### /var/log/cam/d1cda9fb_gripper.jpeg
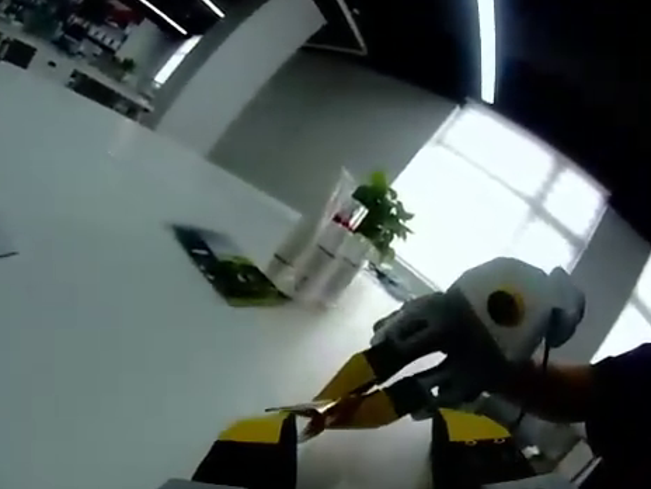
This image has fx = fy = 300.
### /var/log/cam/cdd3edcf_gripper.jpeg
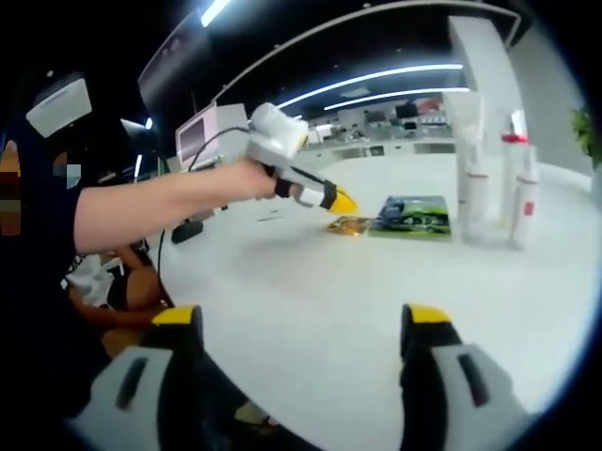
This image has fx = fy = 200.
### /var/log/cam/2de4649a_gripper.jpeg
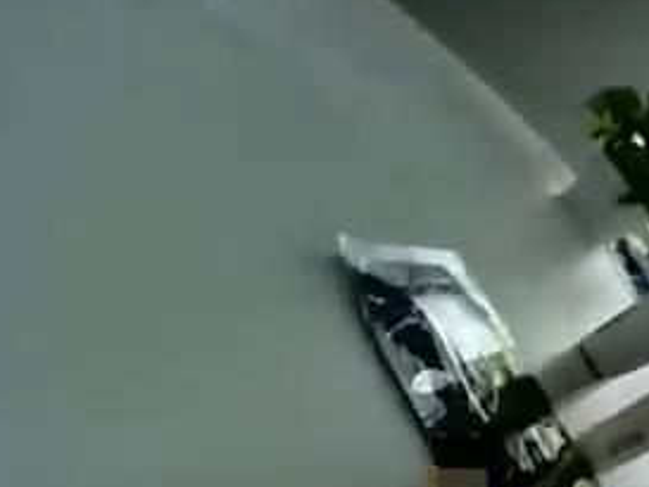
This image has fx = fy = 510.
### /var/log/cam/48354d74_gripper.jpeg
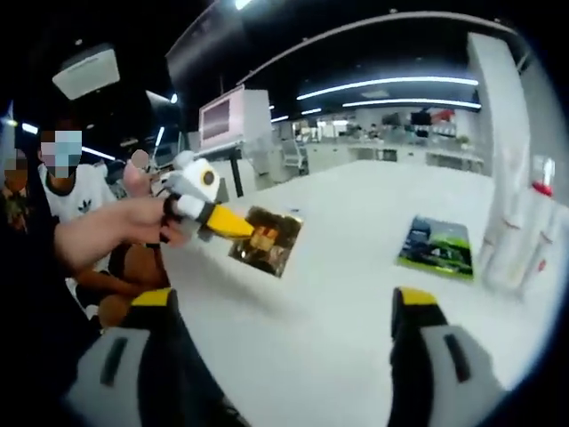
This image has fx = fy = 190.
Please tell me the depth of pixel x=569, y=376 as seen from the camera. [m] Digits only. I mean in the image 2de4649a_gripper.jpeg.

0.25

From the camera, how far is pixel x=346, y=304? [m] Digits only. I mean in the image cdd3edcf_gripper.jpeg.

0.16

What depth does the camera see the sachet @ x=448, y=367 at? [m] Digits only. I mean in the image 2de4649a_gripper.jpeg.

0.20

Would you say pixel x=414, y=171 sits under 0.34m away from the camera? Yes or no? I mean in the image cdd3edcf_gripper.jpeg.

No.

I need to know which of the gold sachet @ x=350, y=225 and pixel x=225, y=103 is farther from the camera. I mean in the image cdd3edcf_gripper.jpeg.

pixel x=225, y=103

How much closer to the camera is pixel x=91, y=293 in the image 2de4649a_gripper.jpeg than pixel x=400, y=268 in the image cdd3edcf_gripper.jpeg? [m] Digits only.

0.07

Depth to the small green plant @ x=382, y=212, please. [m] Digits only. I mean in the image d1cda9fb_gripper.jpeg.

1.09

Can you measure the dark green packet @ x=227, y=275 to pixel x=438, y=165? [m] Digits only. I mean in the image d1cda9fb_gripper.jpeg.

2.56

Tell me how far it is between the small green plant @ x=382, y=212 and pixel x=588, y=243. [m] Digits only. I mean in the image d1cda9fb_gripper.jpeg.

2.10

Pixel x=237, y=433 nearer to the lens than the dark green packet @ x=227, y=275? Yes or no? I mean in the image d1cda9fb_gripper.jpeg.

Yes.

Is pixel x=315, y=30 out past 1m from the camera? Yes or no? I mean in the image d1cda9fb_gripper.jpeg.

Yes.

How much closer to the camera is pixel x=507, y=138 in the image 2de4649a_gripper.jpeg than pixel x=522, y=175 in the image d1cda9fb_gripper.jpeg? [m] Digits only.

1.36

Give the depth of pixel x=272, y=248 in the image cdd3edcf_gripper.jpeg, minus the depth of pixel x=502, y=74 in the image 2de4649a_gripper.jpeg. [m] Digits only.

-2.08

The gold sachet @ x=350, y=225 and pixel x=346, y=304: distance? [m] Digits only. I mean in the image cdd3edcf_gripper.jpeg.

0.17

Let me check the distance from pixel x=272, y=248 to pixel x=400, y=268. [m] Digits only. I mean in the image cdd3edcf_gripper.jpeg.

0.19

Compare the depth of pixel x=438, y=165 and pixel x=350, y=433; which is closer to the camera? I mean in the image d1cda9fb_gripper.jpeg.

pixel x=350, y=433

